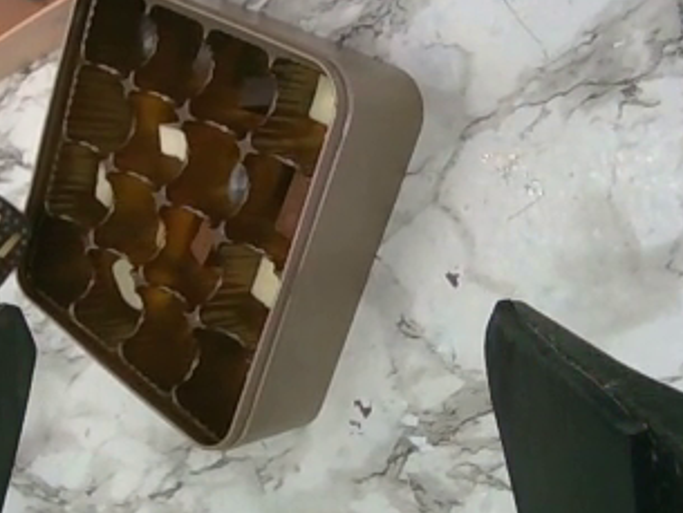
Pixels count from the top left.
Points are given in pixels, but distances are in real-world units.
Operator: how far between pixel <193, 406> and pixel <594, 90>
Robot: About 0.227 metres, straight-line.
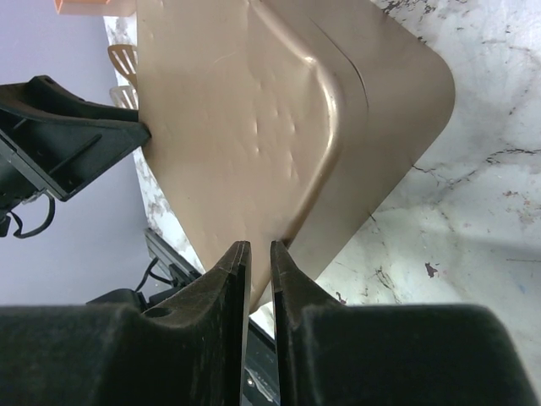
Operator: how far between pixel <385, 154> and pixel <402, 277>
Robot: About 0.079 metres, straight-line.
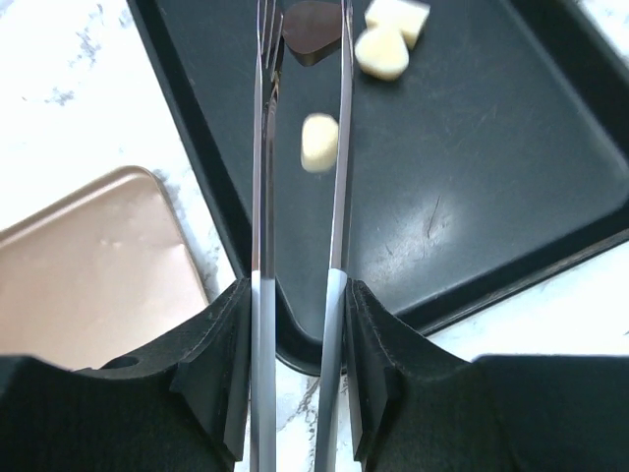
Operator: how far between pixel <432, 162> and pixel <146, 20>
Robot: About 0.222 metres, straight-line.
